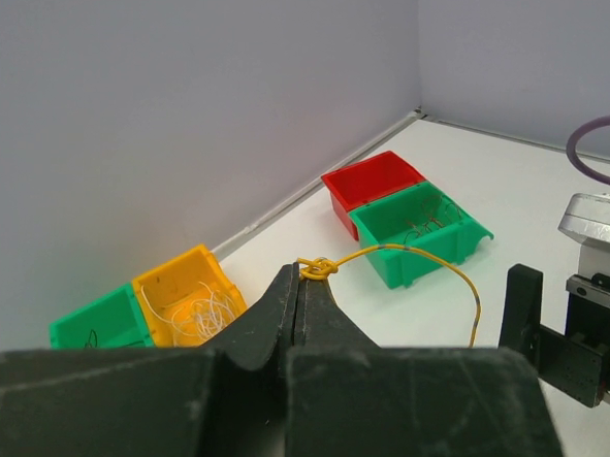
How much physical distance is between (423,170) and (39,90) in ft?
2.08

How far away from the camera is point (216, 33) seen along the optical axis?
607mm

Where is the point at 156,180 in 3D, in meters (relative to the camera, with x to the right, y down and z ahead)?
(-0.231, -0.075, 0.634)

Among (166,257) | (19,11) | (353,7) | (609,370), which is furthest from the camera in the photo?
(353,7)

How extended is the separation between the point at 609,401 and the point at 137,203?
2.002 feet

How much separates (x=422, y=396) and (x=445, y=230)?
21.51 inches

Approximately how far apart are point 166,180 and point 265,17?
306 mm

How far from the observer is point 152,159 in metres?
0.62

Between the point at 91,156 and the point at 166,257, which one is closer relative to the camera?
the point at 91,156

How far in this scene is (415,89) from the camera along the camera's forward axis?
0.98 meters

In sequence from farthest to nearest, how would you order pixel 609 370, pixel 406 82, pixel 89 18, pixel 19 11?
pixel 406 82
pixel 89 18
pixel 19 11
pixel 609 370

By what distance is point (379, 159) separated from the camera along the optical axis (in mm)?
726

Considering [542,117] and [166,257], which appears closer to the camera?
[166,257]

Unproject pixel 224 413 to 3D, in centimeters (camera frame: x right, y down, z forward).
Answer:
(-0.9, 2.0, 4.5)

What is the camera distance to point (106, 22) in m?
0.51

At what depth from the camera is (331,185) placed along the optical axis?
68.5 centimetres

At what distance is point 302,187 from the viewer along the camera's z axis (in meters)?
0.85

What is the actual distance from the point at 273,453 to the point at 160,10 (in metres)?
0.61

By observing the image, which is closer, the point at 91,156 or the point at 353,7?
the point at 91,156

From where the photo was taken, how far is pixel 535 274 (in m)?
0.26

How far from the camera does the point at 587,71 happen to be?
2.284 ft

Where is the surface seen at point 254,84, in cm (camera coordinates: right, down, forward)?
(-8.5, -24.4, 68.3)

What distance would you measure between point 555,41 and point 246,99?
565 mm
